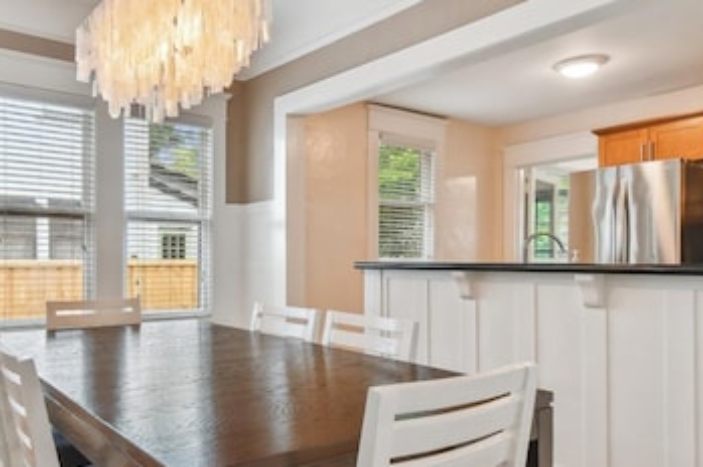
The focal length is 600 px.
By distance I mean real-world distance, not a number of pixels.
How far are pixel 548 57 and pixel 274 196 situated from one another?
212cm

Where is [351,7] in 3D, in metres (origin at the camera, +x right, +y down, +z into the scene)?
(-0.02, -1.31, 3.53)

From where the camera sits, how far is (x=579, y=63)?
4311mm

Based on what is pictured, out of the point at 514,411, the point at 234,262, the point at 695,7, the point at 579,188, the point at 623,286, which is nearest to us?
the point at 514,411

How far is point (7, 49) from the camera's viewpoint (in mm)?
3423

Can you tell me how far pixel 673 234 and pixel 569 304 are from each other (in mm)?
2334

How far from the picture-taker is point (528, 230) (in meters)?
6.34

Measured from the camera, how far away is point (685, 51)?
4276mm

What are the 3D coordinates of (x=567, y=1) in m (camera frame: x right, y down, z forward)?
(0.84, -0.92, 2.53)

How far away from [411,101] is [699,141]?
2.19 m

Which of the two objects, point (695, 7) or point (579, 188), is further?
point (579, 188)

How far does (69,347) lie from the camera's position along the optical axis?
2115 mm

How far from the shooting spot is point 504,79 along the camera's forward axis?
4.78 metres

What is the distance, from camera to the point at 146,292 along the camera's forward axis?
3.99 metres

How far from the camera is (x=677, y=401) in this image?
2.37 meters

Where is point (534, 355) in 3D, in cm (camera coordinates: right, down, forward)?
(81, 56, 281)

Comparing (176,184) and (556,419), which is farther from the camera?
(176,184)

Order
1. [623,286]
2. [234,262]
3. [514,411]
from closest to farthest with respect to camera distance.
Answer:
[514,411]
[623,286]
[234,262]

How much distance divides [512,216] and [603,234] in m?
1.32

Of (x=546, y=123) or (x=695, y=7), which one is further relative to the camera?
(x=546, y=123)

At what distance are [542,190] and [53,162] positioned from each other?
188 inches

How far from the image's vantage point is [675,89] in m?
5.10

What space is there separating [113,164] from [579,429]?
3.10 meters
